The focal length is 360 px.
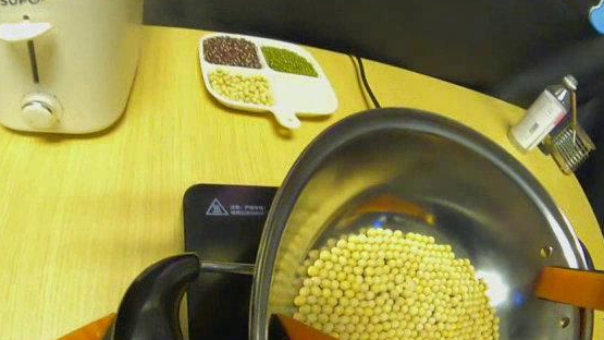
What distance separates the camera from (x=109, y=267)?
7.53 inches

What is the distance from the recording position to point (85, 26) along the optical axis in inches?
6.49

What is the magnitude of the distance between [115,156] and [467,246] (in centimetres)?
29.4

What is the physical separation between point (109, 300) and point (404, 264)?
193mm

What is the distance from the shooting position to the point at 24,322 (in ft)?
0.462

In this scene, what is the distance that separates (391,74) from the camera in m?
0.534

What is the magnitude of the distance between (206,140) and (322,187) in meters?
0.158

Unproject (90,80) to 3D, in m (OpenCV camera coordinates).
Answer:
(-0.143, -0.074, 0.202)

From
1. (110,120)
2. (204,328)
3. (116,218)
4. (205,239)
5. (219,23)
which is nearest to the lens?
(204,328)

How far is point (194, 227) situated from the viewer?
18.8 centimetres

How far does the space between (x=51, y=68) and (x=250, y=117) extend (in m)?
0.197

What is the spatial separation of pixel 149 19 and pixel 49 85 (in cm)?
26.8

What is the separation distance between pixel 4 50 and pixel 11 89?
0.136ft

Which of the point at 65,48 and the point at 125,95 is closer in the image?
the point at 65,48

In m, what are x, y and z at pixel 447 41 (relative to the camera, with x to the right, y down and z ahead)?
(0.273, -0.245, 0.538)

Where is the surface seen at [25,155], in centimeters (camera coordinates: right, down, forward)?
(-21.6, -1.5, 21.1)

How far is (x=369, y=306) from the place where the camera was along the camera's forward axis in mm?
192

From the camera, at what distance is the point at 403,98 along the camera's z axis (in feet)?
1.620

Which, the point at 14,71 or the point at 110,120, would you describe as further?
the point at 110,120

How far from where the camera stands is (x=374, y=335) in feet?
0.595

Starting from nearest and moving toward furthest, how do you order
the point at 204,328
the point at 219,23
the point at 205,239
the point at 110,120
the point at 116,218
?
the point at 204,328
the point at 205,239
the point at 116,218
the point at 110,120
the point at 219,23

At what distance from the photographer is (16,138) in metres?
0.217

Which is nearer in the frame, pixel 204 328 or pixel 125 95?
pixel 204 328
